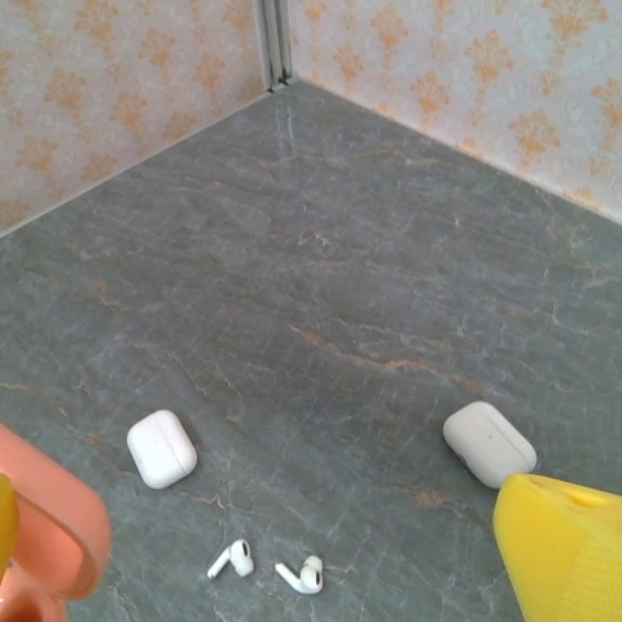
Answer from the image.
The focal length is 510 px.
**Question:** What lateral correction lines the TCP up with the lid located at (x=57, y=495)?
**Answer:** From here, 38 mm left.

